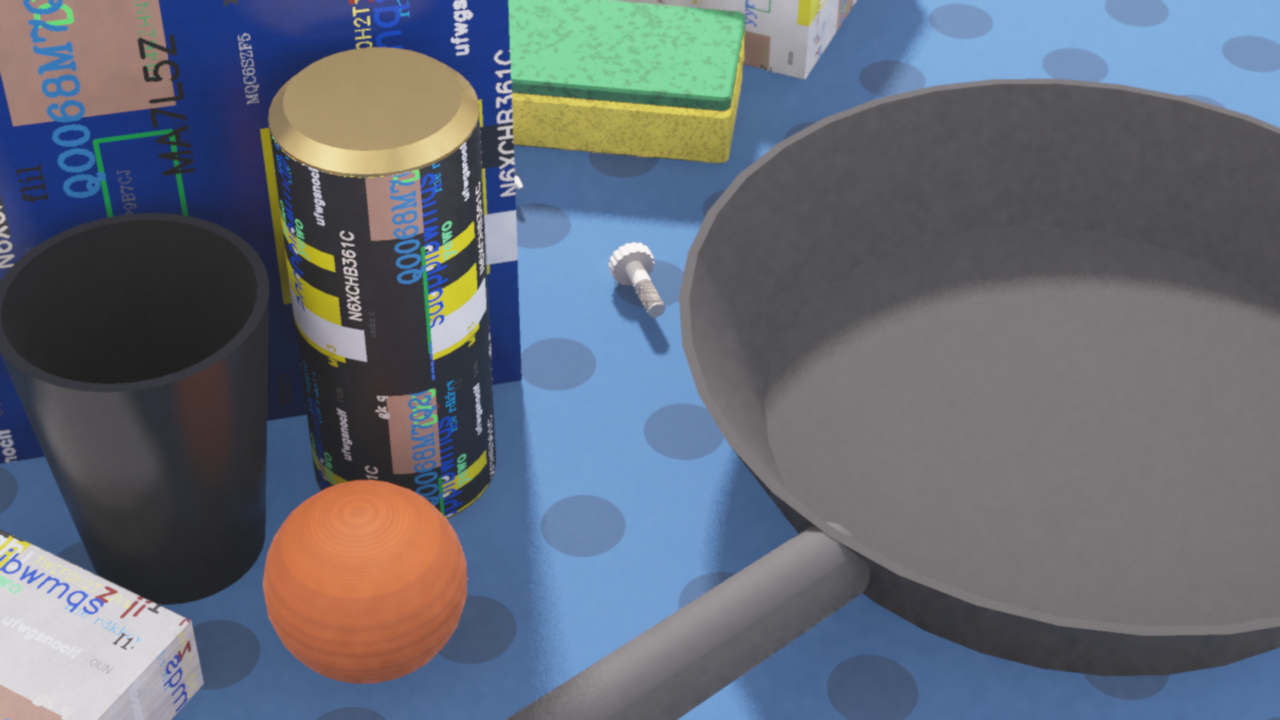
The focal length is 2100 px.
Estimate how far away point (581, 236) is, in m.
0.70
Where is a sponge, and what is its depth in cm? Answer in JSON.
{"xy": [625, 78], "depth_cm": 71.9}
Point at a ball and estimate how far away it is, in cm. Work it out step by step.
Position in the image: (365, 582)
Edge pixels: (263, 582), (466, 582)
Size in the image = 466 - 263 = 203 px
Physical size: about 5.2 cm
Distance from the camera = focal length * physical size / size in the image = 2100 * 5.2 / 203 = 53.8 cm
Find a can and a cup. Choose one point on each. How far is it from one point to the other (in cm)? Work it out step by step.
Can: at (389, 271), depth: about 53.3 cm
Cup: at (160, 440), depth: about 52.8 cm
Difference in the image plane: about 7.1 cm
Depth difference = 53.3 - 52.8 = 0.5 cm
Total distance = sqrt(difference in the image plane^2 + depth difference^2) = sqrt(7.1^2 + 0.5^2) = 7.1 cm
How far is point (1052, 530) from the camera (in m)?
0.60
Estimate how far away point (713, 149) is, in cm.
72.6
